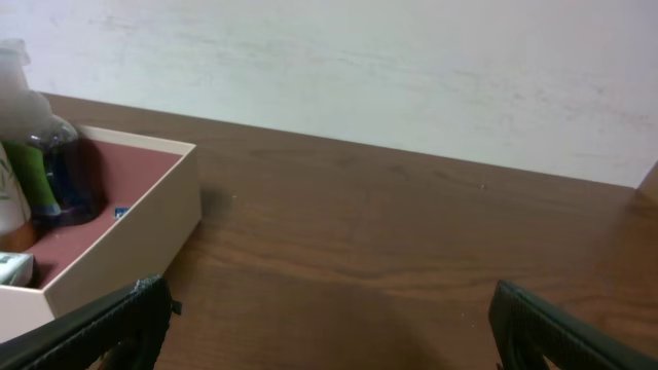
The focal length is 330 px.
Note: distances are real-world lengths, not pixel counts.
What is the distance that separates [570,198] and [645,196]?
0.579 ft

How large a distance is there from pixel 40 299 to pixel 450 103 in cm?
57.4

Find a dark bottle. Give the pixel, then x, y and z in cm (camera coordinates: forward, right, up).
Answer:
(64, 176), at (31.4, -24.9, 0.7)

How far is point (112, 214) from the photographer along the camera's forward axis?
0.361 metres

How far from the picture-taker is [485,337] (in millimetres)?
294

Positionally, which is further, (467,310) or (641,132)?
(641,132)

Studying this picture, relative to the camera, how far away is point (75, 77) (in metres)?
0.610

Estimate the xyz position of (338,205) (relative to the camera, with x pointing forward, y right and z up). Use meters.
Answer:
(0.439, 0.017, -0.029)

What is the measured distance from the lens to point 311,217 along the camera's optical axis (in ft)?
1.343

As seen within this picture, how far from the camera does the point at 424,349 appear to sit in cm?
27.6

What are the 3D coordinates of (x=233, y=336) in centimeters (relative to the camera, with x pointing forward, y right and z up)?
(26.3, -7.3, -12.2)

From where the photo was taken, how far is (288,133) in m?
0.619

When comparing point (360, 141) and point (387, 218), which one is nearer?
point (387, 218)

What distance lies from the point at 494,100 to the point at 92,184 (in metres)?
0.592

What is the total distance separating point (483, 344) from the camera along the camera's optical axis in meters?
0.288

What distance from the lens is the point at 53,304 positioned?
183 millimetres

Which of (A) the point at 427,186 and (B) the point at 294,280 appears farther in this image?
(A) the point at 427,186

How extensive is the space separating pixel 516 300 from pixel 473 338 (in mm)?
251

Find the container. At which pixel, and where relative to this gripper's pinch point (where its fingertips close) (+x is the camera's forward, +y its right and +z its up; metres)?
[134, 242], offset (0.157, -0.146, -0.010)
